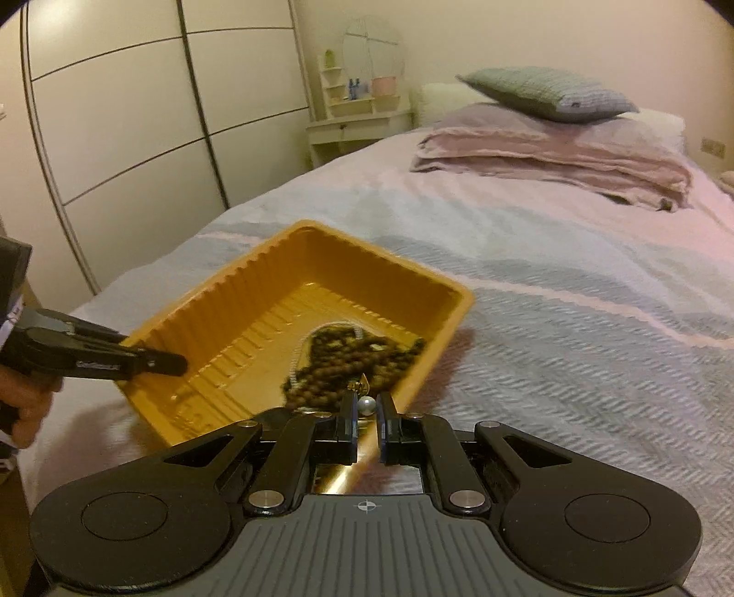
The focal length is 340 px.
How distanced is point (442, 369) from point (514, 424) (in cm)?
8.3

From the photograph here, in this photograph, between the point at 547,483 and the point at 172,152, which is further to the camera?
the point at 172,152

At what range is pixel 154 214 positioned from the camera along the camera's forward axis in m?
1.398

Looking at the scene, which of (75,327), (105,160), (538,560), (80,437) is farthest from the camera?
(105,160)

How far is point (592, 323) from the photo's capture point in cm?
28.9

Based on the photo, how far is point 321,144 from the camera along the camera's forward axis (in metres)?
2.005

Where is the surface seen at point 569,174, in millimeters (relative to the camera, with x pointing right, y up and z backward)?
(487, 343, -663)

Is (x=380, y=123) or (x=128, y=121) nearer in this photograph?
(x=128, y=121)

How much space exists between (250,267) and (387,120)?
5.483 ft

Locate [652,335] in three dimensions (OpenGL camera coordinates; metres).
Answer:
(0.292, -0.017, -0.259)

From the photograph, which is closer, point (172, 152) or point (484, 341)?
point (484, 341)

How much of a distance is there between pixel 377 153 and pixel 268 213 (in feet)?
1.848

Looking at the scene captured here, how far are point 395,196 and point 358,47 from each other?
1812 mm

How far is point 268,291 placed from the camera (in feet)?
1.162

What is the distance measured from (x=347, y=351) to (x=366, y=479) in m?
0.110

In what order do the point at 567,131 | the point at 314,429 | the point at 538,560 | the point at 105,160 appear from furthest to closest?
the point at 105,160 → the point at 567,131 → the point at 314,429 → the point at 538,560

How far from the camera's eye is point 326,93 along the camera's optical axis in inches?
75.76

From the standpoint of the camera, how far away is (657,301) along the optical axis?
12.12 inches

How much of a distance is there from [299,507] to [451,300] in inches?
10.92

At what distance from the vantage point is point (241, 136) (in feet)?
5.547

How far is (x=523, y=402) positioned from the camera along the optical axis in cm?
25.1

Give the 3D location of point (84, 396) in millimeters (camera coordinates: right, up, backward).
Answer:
(-318, -87, -285)

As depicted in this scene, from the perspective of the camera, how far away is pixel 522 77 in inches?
26.36
